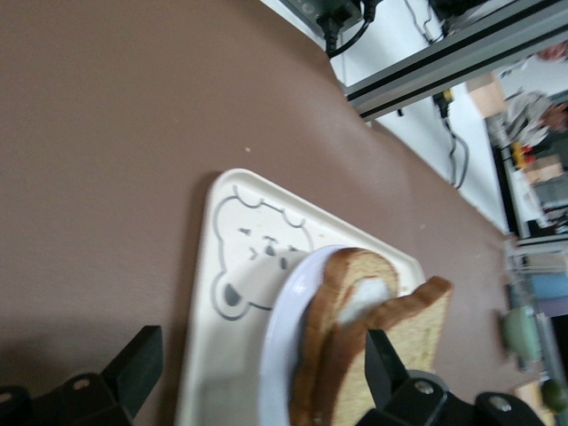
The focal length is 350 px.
Can you tell how far the tray near (213, 355) is from the camera?
Answer: 22.3 cm.
How far does the camera sit from pixel (331, 97)?
Answer: 43.3 cm.
Judging from the image, how far is the tray near (213, 355) from pixel (331, 97)?
Answer: 33.6 cm.
Which one is less deep in the scene, pixel (398, 135) or pixel (275, 103)?
Answer: Pixel (275, 103).
Please tell me the depth of pixel (534, 20) as seen from the camera.
Answer: 31.1 cm.
Which of pixel (175, 148) and pixel (185, 399) is at the front, depth-wise?
Answer: Pixel (185, 399).
Please compute the straight-line distance between pixel (275, 103) and pixel (175, 148).
Answer: 13.8 cm.
What depth does the camera see pixel (217, 330) at?
Answer: 23.1 cm.
